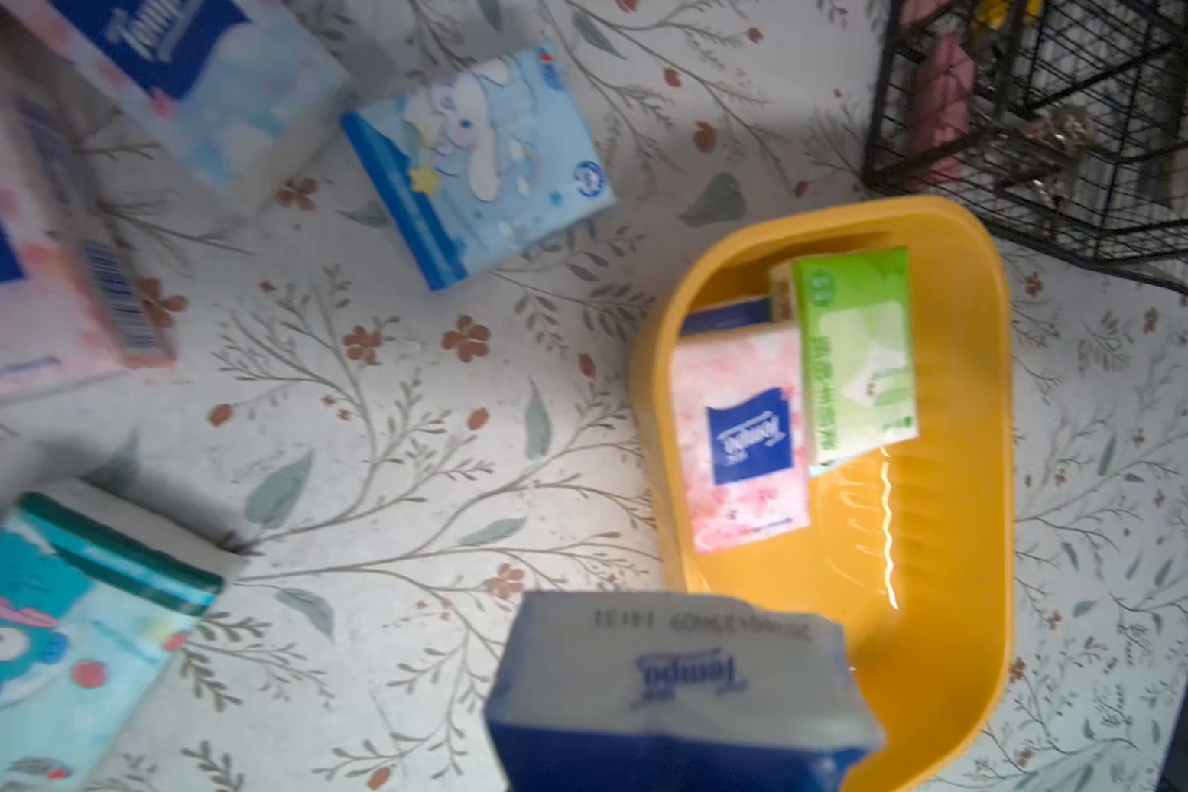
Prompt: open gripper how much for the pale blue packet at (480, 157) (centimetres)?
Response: 7.0 centimetres

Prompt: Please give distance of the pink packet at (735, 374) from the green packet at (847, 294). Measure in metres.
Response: 0.053 metres

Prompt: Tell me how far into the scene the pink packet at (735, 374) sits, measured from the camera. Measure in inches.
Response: 7.0 inches

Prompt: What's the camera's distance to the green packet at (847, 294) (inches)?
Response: 7.4 inches

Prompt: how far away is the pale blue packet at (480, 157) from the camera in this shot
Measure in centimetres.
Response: 16.7 centimetres

